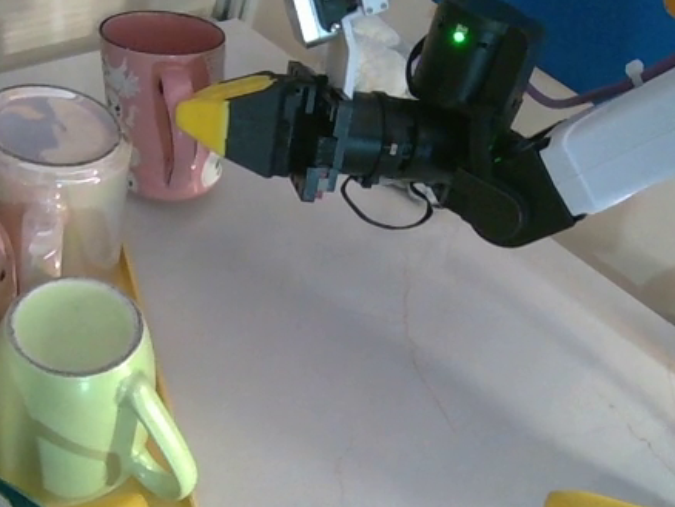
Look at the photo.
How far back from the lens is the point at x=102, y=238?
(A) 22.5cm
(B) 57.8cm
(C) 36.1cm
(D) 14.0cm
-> C
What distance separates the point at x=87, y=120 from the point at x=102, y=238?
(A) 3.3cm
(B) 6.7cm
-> B
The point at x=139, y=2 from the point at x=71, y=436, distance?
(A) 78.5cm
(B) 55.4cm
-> B
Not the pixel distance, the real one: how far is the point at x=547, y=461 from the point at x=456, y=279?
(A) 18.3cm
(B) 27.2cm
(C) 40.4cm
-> A
